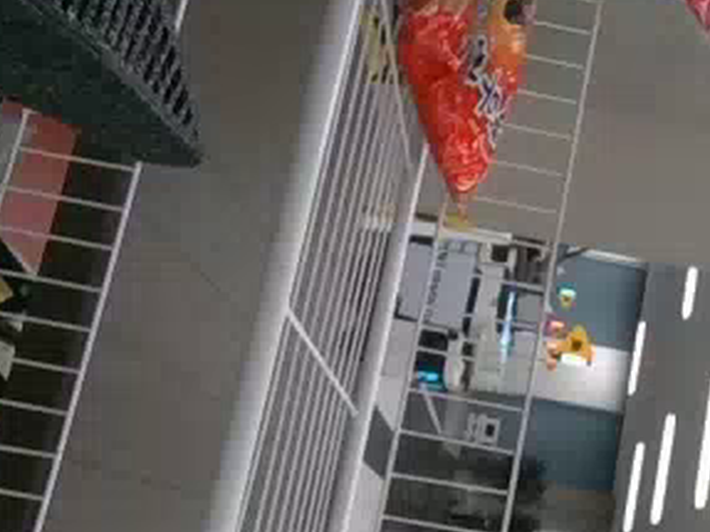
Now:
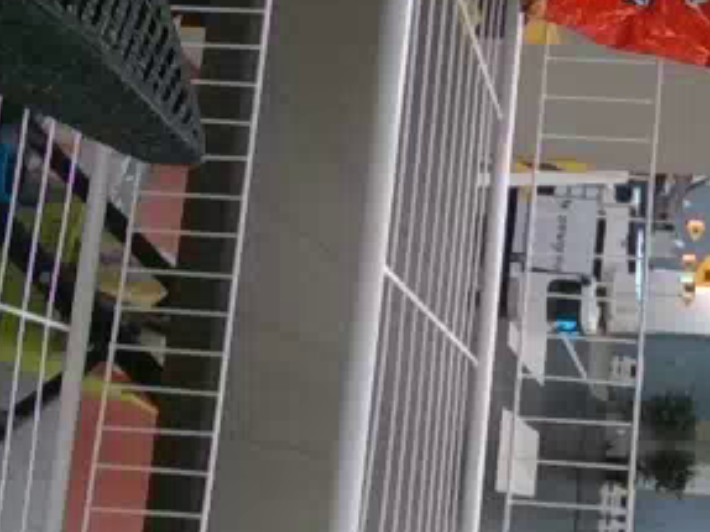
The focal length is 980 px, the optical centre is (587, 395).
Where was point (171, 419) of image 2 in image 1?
[10, 435]
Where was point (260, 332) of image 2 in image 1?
[122, 353]
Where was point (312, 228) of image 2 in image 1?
[192, 251]
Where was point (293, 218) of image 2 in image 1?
[173, 238]
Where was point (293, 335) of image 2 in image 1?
[156, 359]
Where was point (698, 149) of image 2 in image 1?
[583, 223]
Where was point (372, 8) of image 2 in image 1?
[282, 37]
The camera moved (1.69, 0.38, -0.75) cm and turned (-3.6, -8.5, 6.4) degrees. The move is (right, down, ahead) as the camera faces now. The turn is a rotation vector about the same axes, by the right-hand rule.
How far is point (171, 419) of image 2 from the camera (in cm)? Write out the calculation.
Match in image 1: (10, 435)
Lens distortion: too large to triangulate
Depth ≈ 63.6 cm
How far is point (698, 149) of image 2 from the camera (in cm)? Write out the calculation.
Match in image 1: (583, 223)
Lens distortion: small
Without the rotation = (583, 223) rotated by (3.6, 8.5, -6.4) degrees = (707, 150)
Disparity in x = 707 − 698 = 9 px, too small to triangulate
Depth ≈ 229.8 cm
